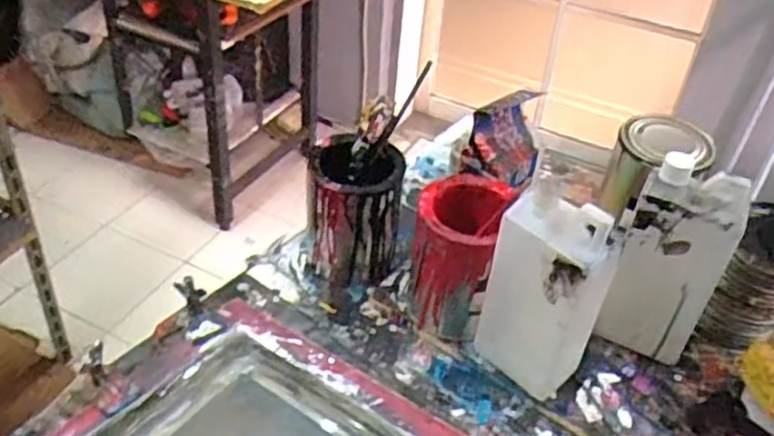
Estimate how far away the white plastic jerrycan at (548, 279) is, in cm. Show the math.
Edge pixels: (592, 204), (526, 392)
Physical size ≈ 18.9 cm
Size in the image = √((592 − 526)² + (392 − 204)²) = 199 px
Focal length ≈ 690 px
Distance from the camera = focal length × physical size ÷ size in the image = 690 × 18.9 ÷ 199 = 65.5 cm
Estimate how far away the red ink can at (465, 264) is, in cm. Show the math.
Edge pixels: (477, 175), (420, 329)
Physical size ≈ 17.5 cm
Size in the image = √((477 − 420)² + (329 − 175)²) = 164 px
Distance from the camera = focal length × physical size ÷ size in the image = 690 × 17.5 ÷ 164 = 73.6 cm
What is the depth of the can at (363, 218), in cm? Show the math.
Edge pixels: (347, 133), (347, 283)
Physical size ≈ 17.4 cm
Size in the image = 283 − 133 = 150 px
Distance from the camera = focal length × physical size ÷ size in the image = 690 × 17.4 ÷ 150 = 80.0 cm
